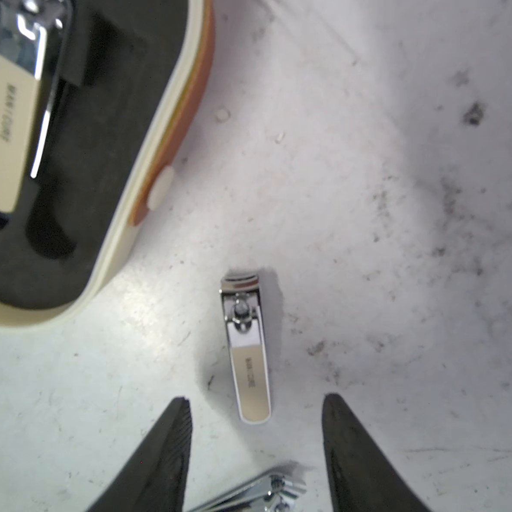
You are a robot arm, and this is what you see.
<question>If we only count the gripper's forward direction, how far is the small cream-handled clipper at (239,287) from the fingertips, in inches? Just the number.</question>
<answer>0.7</answer>
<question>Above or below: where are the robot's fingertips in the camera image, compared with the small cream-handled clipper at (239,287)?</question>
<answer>below</answer>
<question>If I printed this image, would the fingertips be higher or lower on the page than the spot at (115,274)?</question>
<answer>lower</answer>
